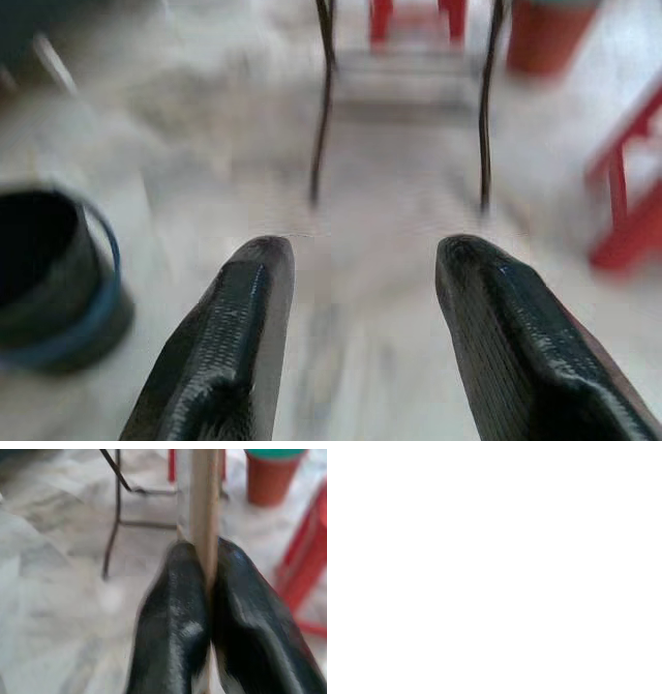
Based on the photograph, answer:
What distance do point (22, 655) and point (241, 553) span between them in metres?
1.006

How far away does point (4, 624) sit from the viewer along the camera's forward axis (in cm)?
97.7

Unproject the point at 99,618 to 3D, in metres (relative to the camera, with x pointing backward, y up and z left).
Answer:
(-0.936, -0.169, 0.228)

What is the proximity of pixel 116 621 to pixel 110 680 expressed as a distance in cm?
19.5

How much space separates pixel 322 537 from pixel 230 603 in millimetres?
564

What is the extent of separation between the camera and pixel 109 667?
83.4 cm

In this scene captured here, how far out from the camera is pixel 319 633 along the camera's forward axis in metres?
0.818

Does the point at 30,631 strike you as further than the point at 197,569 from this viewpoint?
Yes

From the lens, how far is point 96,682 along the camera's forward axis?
2.674 feet

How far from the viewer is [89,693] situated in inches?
31.49

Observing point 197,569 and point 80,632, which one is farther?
point 80,632

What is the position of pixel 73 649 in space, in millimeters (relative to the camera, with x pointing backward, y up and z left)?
(-882, -262, 302)

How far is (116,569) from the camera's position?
3.524 ft

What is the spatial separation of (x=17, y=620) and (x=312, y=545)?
0.995m

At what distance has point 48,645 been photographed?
0.903 metres

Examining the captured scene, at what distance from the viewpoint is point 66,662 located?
86.0 cm

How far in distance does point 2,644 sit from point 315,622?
3.540 feet

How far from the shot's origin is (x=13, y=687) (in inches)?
33.13

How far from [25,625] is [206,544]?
3.449 ft

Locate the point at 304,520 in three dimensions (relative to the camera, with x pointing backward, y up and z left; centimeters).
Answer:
(-74.7, 14.8, -41.5)
